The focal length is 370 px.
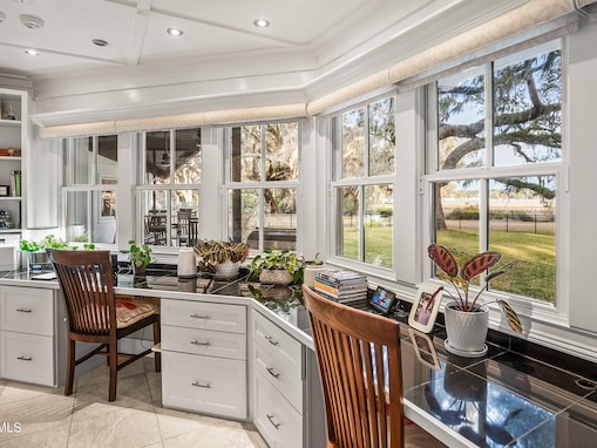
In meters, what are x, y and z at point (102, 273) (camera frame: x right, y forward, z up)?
(-1.22, 2.38, -0.31)

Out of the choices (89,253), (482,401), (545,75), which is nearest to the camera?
(482,401)

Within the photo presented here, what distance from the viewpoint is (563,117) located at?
1346mm

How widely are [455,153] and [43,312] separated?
290cm

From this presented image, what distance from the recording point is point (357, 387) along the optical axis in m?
1.09

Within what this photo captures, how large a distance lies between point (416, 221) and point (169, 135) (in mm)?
2324

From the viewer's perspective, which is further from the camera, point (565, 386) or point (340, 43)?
point (340, 43)

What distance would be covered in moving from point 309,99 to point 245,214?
104 cm

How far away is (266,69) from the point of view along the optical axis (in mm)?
2817

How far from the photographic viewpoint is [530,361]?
1318 mm

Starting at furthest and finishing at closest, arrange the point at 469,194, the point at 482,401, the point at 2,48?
the point at 2,48, the point at 469,194, the point at 482,401

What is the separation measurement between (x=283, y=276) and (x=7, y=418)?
1902mm

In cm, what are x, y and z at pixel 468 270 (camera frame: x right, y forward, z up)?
(67, 143, -18)

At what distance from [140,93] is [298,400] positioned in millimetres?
2750

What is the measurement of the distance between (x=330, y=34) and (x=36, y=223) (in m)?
3.01

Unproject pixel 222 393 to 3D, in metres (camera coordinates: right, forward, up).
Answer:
(-0.46, 2.26, -1.02)

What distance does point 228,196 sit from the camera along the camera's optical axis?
3102 millimetres

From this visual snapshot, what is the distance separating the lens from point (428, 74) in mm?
1776

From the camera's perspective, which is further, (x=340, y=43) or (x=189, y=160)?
(x=189, y=160)

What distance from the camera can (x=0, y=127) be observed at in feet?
11.2

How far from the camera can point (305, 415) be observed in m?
1.69

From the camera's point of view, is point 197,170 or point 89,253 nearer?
point 89,253

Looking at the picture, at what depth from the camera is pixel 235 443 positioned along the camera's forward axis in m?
2.08
